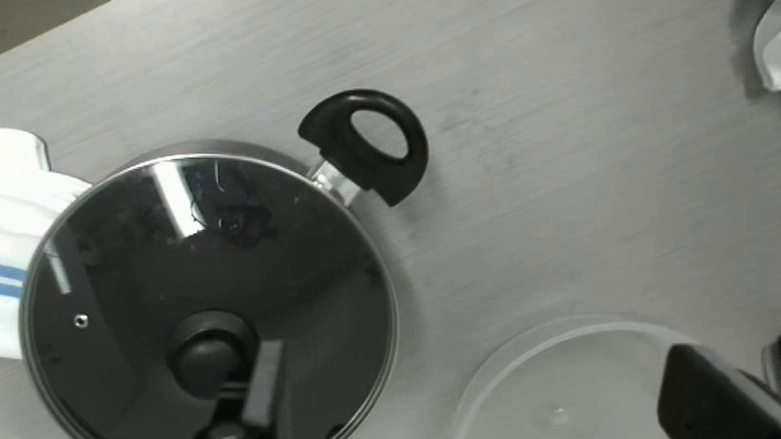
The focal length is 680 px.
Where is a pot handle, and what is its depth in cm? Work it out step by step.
Pixel: (403, 177)
Edges: (325, 99), (422, 179)
Size in pixels = sqrt((422 - 325)**2 + (179 - 99)**2) = 126 px
Physical size ~ 7.9 cm
Depth = focal length * physical size / size in pixels = 680 * 7.9 / 126 = 42.6 cm
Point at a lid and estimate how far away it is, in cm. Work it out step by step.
Pixel: (300, 271)
Edges: (22, 298), (394, 311)
Size in pixels = sqrt((394 - 22)**2 + (311 - 298)**2) = 372 px
Physical size ~ 24.0 cm
Depth = focal length * physical size / size in pixels = 680 * 24.0 / 372 = 43.9 cm
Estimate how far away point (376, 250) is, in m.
0.436
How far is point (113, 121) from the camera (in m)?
0.499
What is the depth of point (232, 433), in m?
0.114
